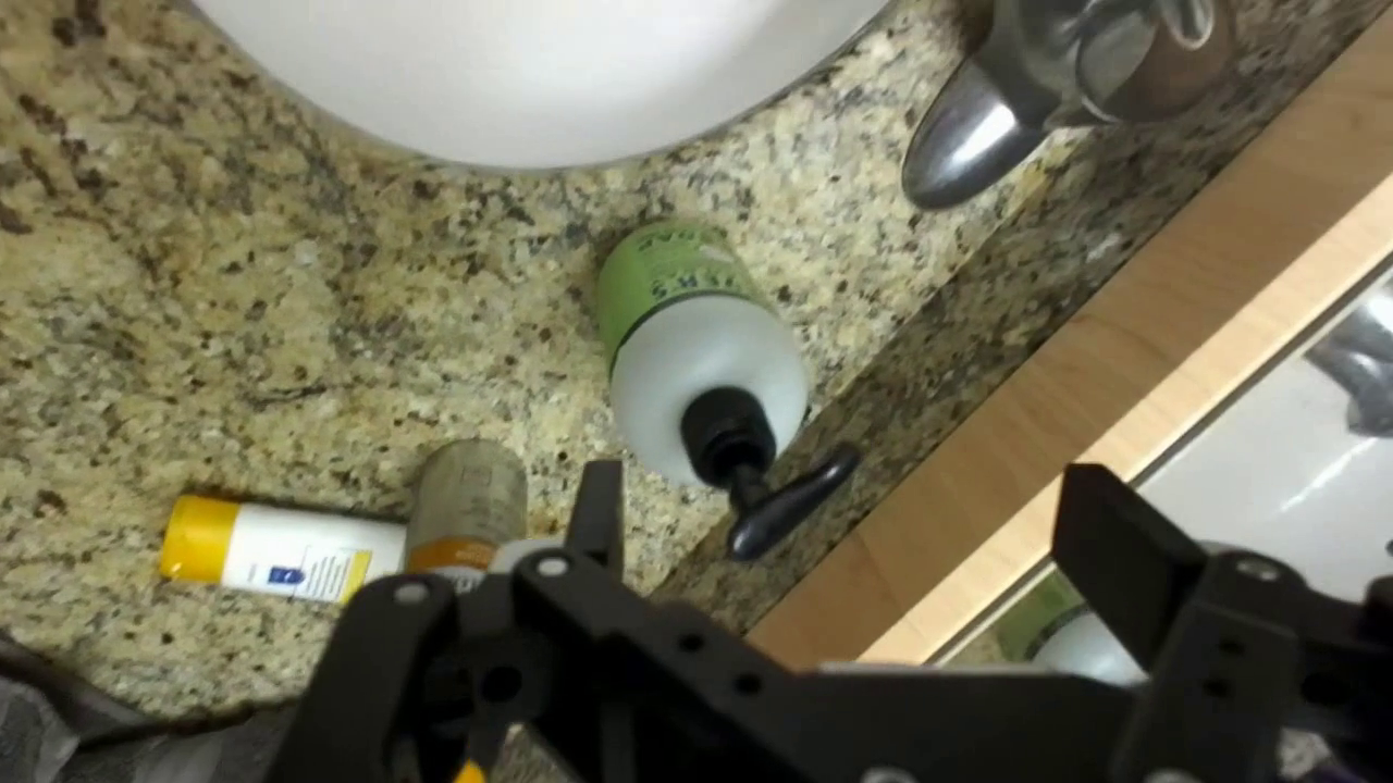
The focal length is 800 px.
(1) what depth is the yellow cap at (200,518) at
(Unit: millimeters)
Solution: Around 354 millimeters.
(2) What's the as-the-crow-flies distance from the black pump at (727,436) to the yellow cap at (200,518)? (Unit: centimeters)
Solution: Around 26.2 centimeters.
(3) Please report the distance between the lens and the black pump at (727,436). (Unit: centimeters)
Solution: Around 23.2 centimeters.
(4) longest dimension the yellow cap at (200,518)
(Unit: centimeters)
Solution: Around 3.9 centimeters.
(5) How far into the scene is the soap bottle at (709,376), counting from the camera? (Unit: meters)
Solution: Around 0.244 meters.
